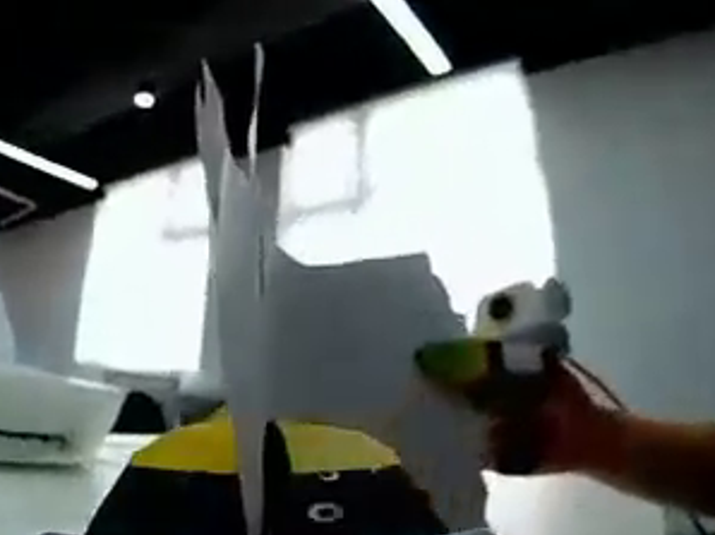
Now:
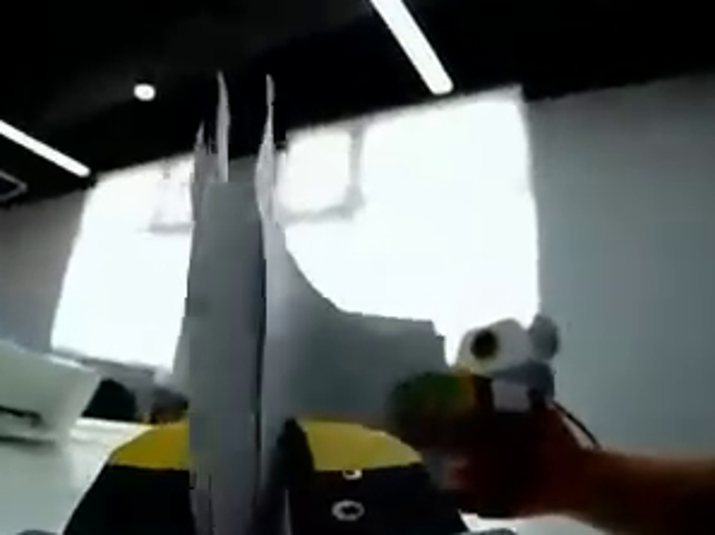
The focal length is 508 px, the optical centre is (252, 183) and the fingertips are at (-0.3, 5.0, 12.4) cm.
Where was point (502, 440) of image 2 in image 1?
[518, 404]
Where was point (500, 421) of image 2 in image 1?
[514, 384]
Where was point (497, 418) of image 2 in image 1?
[511, 381]
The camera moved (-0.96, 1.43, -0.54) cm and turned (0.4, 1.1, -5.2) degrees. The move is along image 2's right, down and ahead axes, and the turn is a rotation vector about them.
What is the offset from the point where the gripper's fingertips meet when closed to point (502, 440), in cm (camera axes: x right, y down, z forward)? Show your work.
In image 1: (518, 404)
Lens distortion: too large to triangulate
Estimated depth ≈ 28.0 cm
Right of the camera ≈ 16.9 cm
Down from the camera ≈ 17.3 cm
Offset = (right, down, depth) − fingertips = (16.9, 17.3, 28.0) − (-0.3, 5.0, 12.4) = (17.2, 12.3, 15.6) cm
Between the fingers? no
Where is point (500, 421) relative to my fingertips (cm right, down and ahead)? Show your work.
In image 1: (514, 384)
Lens distortion: too large to triangulate
Estimated depth ≈ 26.7 cm
Right of the camera ≈ 15.6 cm
Down from the camera ≈ 14.9 cm
Offset = (right, down, depth) − fingertips = (15.6, 14.9, 26.7) − (-0.3, 5.0, 12.4) = (15.9, 9.9, 14.3) cm
Between the fingers? no
